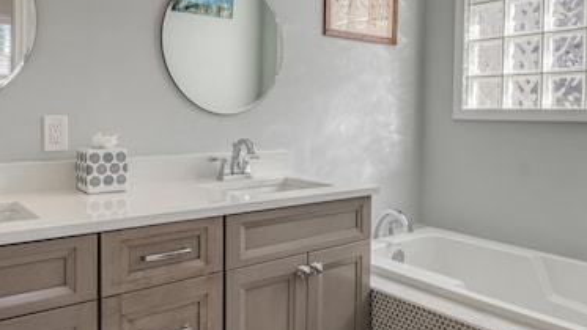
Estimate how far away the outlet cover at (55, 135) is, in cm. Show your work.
Opposite edges: (55, 114), (55, 152)
Actual size ≈ 12.9 cm
Apparent size = 152 − 114 = 38 px
Focal length ≈ 510 px
Distance from the camera = focal length × actual size ÷ apparent size = 510 × 12.9 ÷ 38 = 173.1 cm
